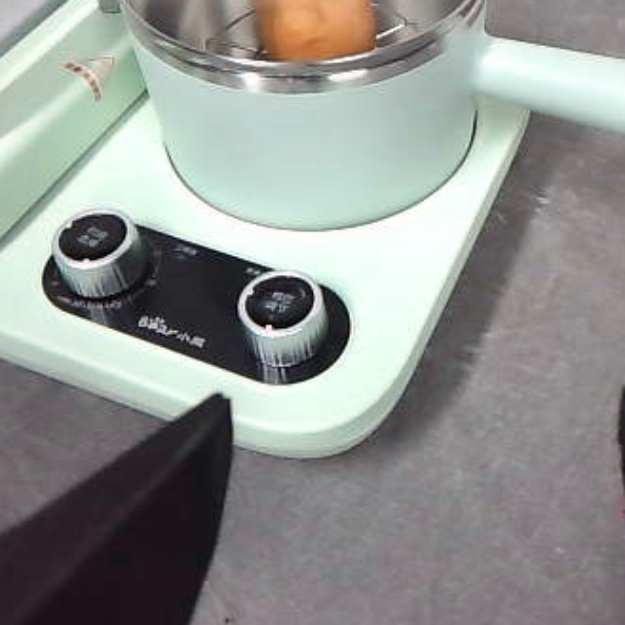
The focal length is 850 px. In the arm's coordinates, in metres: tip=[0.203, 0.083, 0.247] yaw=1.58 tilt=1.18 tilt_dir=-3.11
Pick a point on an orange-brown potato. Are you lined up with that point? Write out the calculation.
Orange-brown potato: pixel (310, 0)
Spot straight below the gripper: below the image
Error right in the image ≈ -0.052 m
Error up in the image ≈ 0.254 m
Image right, in the arm's axes = (cos(yaw), sin(yaw)) = (cos(1.58), sin(1.58)) = (-0.009, 1.000)
Image up, in the arm's axes = (-sin(yaw), cos(yaw)) = (-1.000, -0.009)
Move = error right × image right + error up × image up = -0.052 × (-0.009, 1.000) + 0.254 × (-1.000, -0.009) = (-0.254, -0.054) m
Goal = tip + move = (0.203, 0.083) + (-0.254, -0.054) = (-0.051, 0.029) m
Length of the move = √((-0.254)² + (-0.054)²) = 0.260 m
Lined up (within 0.02 m)? 0.260 ≥ 0.02, so no
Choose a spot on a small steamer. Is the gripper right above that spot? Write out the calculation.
Small steamer: pixel (316, 132)
Spot straight below the gripper: below the image
Error right in the image ≈ -0.047 m
Error up in the image ≈ 0.197 m
Image right, in the arm's axes = (cos(yaw), sin(yaw)) = (cos(1.58), sin(1.58)) = (-0.009, 1.000)
Image up, in the arm's axes = (-sin(yaw), cos(yaw)) = (-1.000, -0.009)
Move = error right × image right + error up × image up = -0.047 × (-0.009, 1.000) + 0.197 × (-1.000, -0.009) = (-0.197, -0.049) m
Goal = tip + move = (0.203, 0.083) + (-0.197, -0.049) = (0.006, 0.034) m
Length of the move = √((-0.197)² + (-0.049)²) = 0.203 m
Lined up (within 0.02 m)? 0.203 ≥ 0.02, so no
